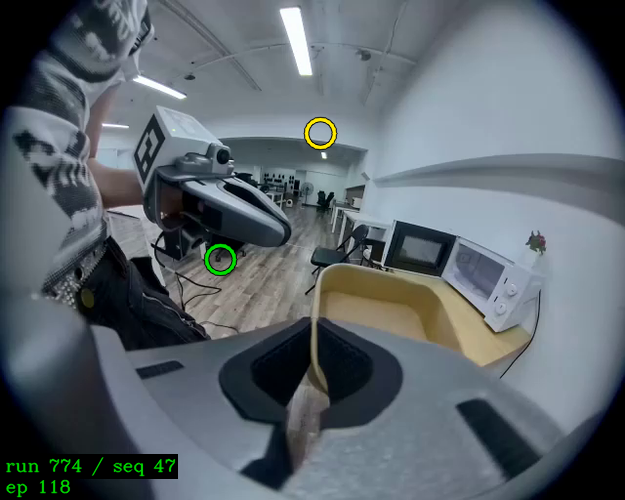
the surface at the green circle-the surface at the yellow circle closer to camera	the surface at the green circle
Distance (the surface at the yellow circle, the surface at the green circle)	11 feet
